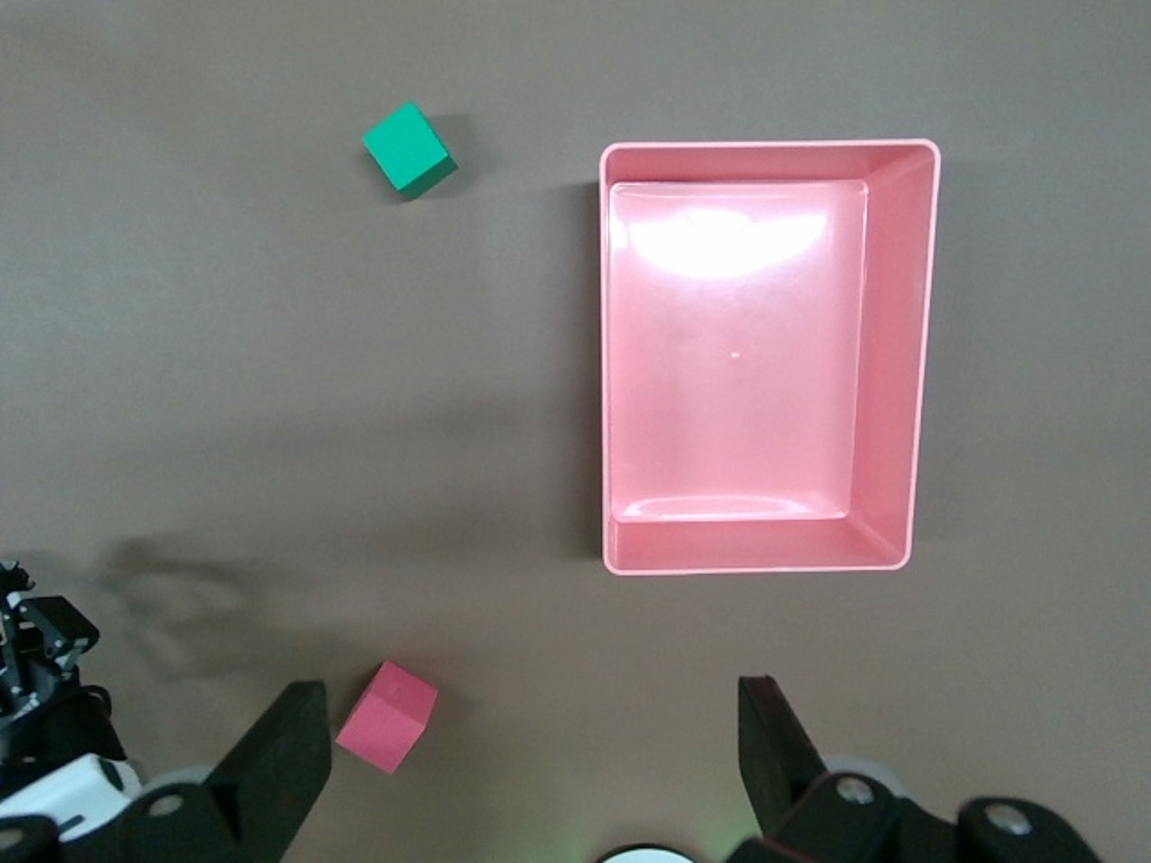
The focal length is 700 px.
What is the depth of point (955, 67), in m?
0.561
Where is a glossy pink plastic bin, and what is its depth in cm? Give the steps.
Pixel: (768, 265)
Edges: (602, 359), (922, 356)
Apparent size = √((922 − 602)² + (359 − 356)²) = 320 px
True size ≈ 25.3 cm
Depth = focal length × true size ÷ apparent size = 700 × 25.3 ÷ 320 = 55.3 cm
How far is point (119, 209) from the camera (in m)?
0.587
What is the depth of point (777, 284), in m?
0.594
